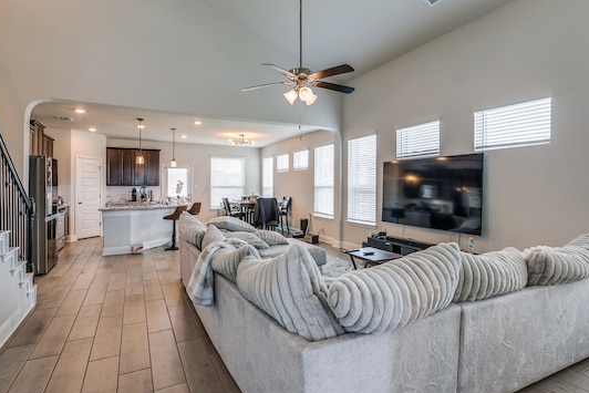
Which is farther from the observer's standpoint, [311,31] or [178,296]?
[311,31]

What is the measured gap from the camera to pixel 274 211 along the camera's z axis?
7.43 metres

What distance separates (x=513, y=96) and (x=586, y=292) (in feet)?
7.83

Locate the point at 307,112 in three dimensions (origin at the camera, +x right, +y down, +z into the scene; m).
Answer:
(0.26, -1.63, 5.84)

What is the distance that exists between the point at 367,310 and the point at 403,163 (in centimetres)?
395

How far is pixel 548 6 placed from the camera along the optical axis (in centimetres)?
314

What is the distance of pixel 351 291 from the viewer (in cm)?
129

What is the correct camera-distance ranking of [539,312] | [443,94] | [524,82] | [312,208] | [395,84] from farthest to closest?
[312,208]
[395,84]
[443,94]
[524,82]
[539,312]

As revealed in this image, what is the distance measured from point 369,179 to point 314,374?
4817mm

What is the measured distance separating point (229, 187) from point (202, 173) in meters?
1.06

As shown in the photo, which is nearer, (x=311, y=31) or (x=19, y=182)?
(x=19, y=182)

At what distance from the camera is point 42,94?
390 cm

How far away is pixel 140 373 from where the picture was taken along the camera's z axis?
2.31 m

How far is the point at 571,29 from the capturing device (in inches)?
117

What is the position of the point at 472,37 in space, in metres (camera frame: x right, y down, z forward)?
(2.38, -2.13, 3.88)

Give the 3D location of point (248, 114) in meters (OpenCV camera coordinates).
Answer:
(-0.76, -1.39, 5.16)

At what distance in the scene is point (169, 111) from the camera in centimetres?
461

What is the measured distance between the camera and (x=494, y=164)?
373 cm

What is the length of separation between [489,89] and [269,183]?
765 centimetres

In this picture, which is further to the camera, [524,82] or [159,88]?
[159,88]

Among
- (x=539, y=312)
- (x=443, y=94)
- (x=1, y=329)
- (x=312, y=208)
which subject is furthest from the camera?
(x=312, y=208)

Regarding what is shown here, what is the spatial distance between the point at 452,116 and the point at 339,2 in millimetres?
2248

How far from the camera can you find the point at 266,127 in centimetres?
723
